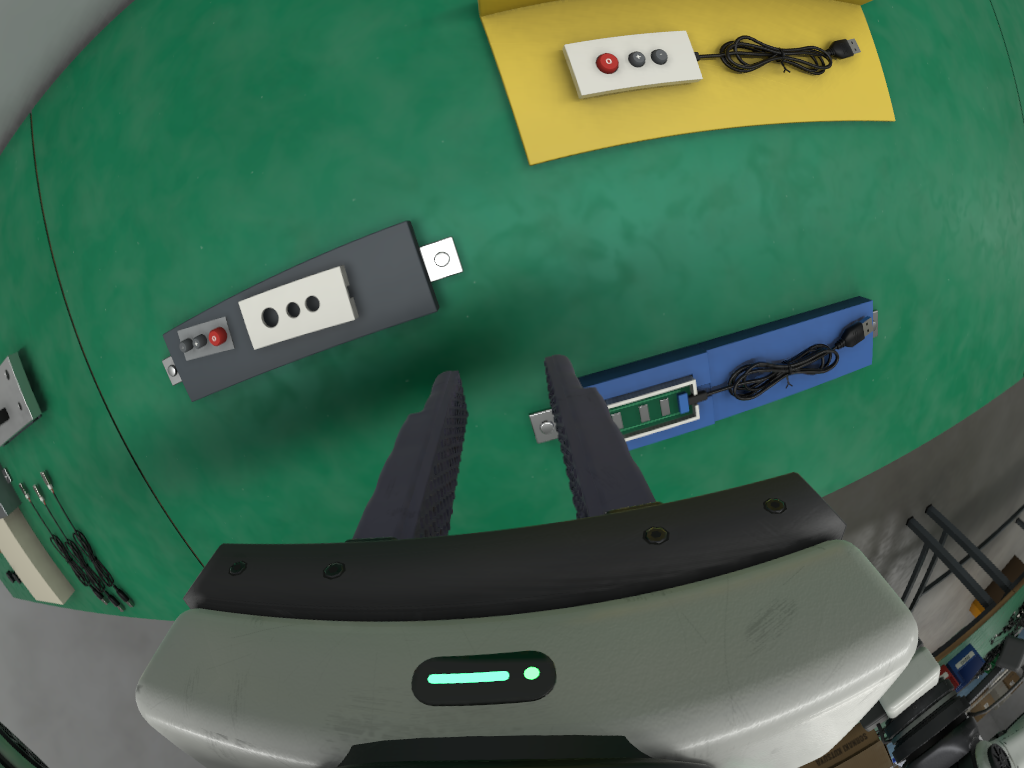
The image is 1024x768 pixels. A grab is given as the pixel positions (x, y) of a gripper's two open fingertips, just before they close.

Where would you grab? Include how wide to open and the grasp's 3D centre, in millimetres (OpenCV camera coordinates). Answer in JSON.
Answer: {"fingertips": [[273, 259], [315, 368]], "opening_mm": 82, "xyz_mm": [-149, -47, 268]}

